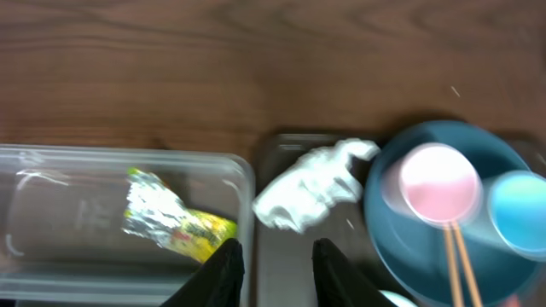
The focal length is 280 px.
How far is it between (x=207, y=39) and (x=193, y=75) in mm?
58

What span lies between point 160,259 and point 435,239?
0.34m

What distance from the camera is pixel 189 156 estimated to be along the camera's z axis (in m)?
0.36

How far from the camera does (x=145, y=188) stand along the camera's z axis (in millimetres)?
315

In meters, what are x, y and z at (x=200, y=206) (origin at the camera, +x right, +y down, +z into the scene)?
(-0.094, 0.066, 0.347)

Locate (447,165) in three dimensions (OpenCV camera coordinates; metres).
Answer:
(0.176, 0.012, 0.281)

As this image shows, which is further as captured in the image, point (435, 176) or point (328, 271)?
point (435, 176)

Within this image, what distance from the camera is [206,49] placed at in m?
0.39

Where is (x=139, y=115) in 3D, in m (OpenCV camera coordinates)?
(-0.182, -0.052, 0.371)

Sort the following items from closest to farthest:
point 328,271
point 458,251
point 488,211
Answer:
1. point 328,271
2. point 488,211
3. point 458,251

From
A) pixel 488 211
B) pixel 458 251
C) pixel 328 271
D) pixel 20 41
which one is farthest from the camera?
pixel 20 41

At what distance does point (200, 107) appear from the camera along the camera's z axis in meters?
0.37

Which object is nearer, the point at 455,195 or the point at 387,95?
the point at 455,195

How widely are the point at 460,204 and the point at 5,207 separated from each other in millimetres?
525

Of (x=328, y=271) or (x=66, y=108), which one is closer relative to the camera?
(x=328, y=271)

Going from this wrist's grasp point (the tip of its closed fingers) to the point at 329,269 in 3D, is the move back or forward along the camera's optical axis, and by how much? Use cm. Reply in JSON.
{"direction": "back", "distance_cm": 2.5}

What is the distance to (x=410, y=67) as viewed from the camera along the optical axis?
15.25 inches

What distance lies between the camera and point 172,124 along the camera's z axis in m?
0.37

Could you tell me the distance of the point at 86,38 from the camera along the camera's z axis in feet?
1.29

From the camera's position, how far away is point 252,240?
0.34 meters

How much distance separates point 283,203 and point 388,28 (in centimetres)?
29.4

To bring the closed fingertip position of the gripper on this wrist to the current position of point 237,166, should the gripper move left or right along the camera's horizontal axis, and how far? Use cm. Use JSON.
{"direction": "left", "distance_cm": 4.7}

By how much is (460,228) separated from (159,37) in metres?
0.47

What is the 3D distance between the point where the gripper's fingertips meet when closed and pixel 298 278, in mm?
264

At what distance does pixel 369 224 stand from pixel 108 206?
318mm

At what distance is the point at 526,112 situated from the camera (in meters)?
0.38

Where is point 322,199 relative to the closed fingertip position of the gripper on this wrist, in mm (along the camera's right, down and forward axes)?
(58, 21, 233)
